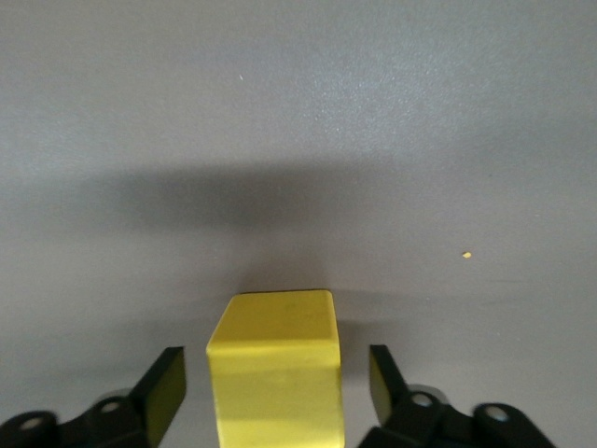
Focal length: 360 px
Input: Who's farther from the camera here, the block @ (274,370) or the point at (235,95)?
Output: the point at (235,95)
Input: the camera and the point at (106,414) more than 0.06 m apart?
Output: yes
